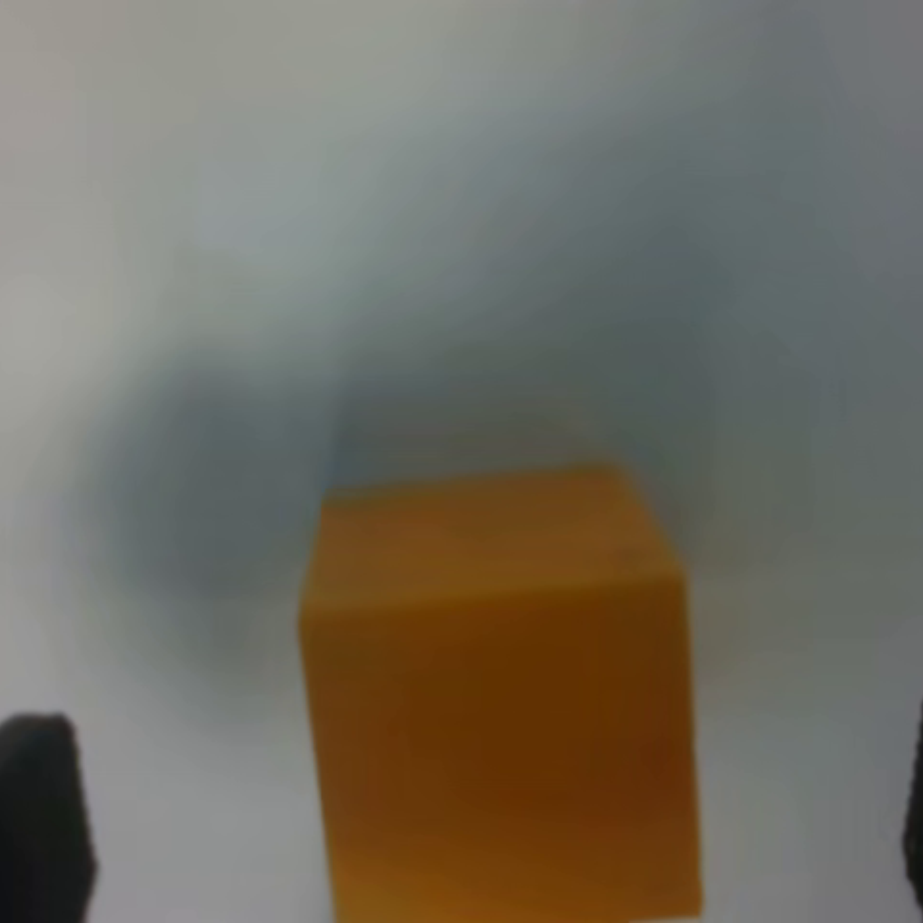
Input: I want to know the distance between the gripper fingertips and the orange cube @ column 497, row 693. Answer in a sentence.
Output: Measured from the fingertips, the orange cube @ column 497, row 693 is 0.3 in away.
